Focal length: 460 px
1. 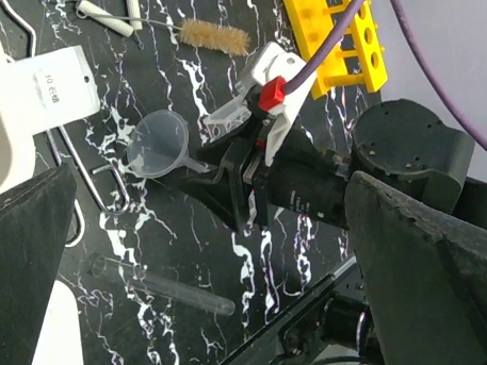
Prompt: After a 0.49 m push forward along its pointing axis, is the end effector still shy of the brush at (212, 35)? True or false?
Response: False

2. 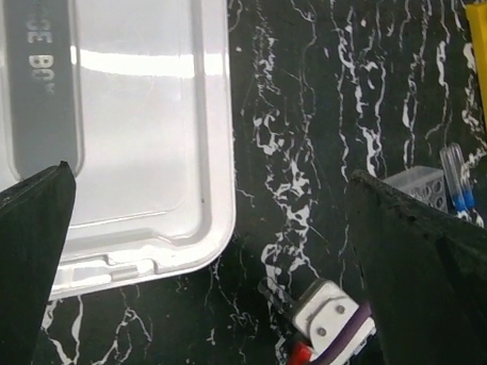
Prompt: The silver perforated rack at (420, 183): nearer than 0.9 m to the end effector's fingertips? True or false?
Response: True

